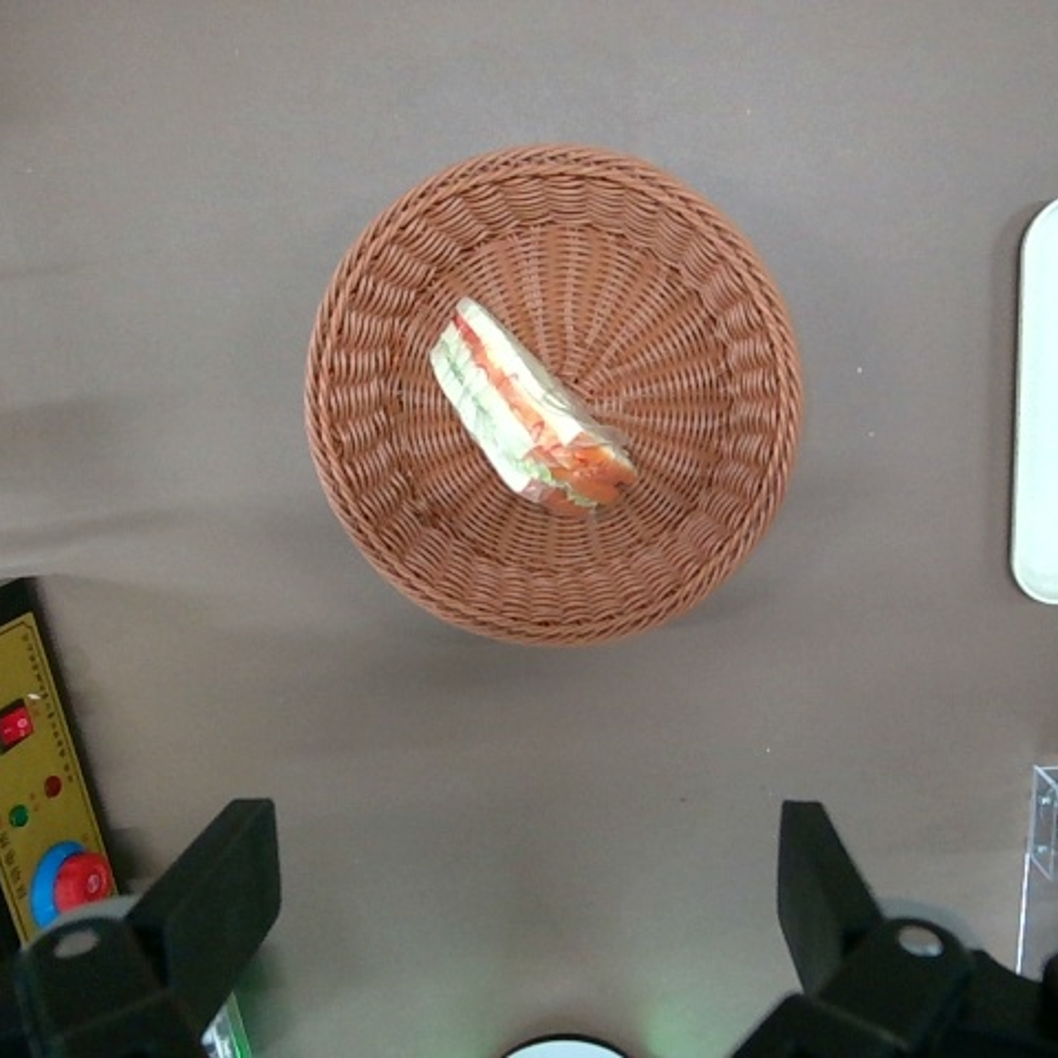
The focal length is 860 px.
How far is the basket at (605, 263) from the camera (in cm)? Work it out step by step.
Real span ≈ 29.1 cm
Edge pixels: (554, 146), (554, 642)
Apparent span = 642 - 146 = 496 px
Depth = focal length × real span / apparent span = 860 × 29.1 / 496 = 50.5 cm
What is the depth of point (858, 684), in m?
0.61
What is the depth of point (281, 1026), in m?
0.68
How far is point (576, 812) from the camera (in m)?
0.64
